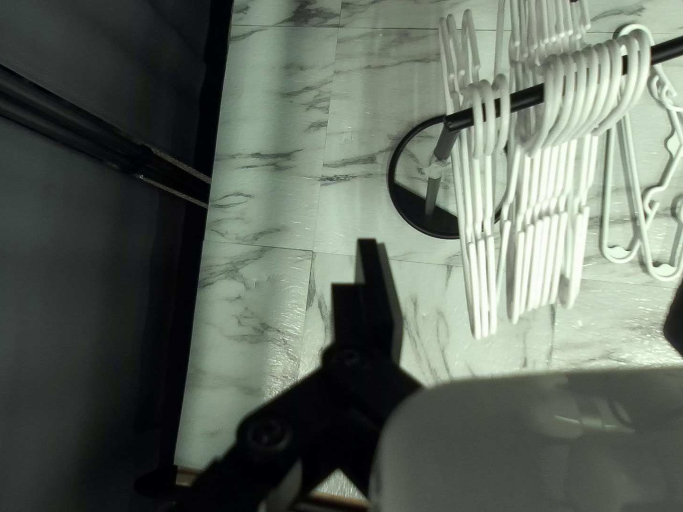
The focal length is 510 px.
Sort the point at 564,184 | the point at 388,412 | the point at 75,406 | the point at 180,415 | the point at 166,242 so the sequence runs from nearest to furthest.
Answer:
the point at 388,412
the point at 564,184
the point at 75,406
the point at 180,415
the point at 166,242

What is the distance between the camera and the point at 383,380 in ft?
0.334

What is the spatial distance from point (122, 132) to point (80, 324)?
25.6cm

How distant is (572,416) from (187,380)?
67.8 centimetres

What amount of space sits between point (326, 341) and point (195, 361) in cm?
18.3

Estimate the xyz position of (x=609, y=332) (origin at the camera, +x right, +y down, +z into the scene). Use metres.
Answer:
(0.317, 0.091, 0.632)

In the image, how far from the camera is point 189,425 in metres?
0.690

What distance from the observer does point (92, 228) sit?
0.652 meters

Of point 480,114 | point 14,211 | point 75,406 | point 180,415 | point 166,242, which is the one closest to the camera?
point 480,114

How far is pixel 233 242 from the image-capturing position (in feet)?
2.323

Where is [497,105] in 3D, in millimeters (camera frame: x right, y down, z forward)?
(96, -93, 329)

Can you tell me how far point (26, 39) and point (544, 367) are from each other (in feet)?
2.211

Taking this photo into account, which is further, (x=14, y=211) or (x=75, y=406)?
(x=75, y=406)

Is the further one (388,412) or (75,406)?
(75,406)

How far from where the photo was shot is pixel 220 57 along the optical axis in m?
0.758

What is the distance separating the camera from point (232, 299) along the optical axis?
70.0 cm

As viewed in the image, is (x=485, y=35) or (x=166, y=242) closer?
(x=485, y=35)

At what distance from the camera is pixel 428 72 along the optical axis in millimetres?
695

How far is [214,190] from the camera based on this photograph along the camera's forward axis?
719 mm

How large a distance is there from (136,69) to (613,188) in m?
0.634

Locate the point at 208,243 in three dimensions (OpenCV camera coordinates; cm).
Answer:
(-18.4, -1.7, 71.3)

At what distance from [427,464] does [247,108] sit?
70.9cm

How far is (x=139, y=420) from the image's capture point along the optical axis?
2.550ft
